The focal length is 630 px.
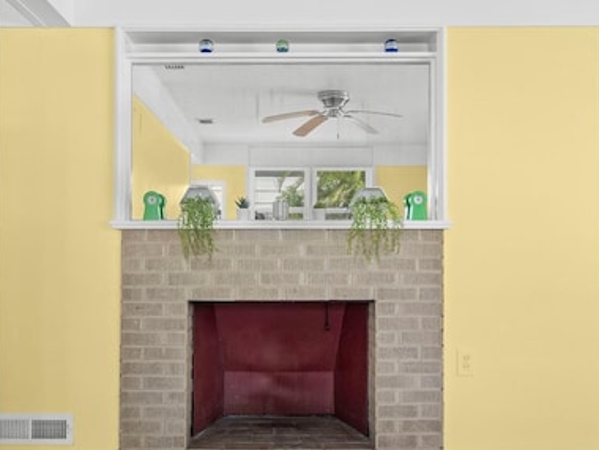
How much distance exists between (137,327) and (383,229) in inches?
51.5

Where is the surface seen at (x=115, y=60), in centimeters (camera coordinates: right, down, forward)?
(-91, -81, 315)

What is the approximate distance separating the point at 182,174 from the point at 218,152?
0.70ft

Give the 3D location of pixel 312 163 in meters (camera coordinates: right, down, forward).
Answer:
(0.06, -0.30, 3.18)

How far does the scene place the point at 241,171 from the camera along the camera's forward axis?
125 inches

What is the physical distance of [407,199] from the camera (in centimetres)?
321

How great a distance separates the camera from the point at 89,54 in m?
3.15

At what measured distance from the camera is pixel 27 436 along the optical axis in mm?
3029

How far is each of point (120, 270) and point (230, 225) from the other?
0.60 meters

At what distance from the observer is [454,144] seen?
3.20 m

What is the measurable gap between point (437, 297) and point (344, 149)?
86 centimetres

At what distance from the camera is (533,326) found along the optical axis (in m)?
3.17

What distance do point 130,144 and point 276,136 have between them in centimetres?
74

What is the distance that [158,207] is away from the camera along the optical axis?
3.16 m

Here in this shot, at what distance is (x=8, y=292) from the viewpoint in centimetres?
307

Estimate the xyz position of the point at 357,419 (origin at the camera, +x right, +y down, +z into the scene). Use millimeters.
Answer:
(309, 1046, 3404)

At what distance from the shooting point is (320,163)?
3.18 m

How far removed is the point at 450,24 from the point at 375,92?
48 centimetres
